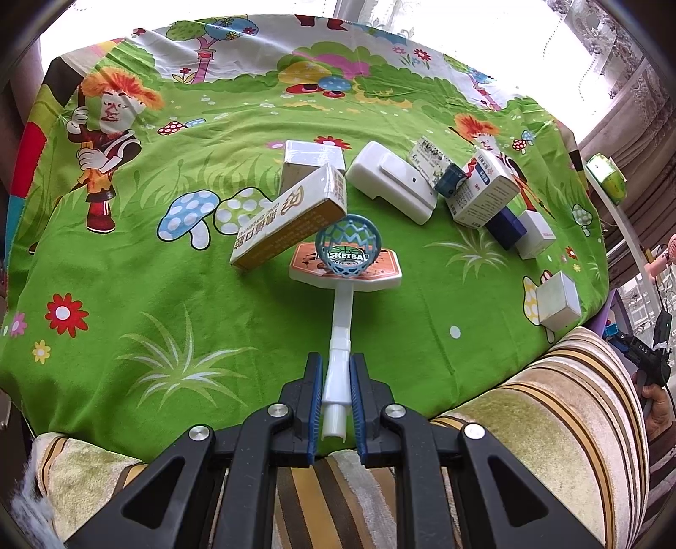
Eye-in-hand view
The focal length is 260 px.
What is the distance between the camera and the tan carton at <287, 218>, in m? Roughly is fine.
0.13 metres.
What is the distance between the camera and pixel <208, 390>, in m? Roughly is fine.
0.12 metres.
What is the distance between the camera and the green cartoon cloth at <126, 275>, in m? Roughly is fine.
0.13 metres.
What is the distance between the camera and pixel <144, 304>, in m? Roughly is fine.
0.12 metres.
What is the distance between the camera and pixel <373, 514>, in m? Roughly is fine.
0.07 metres.
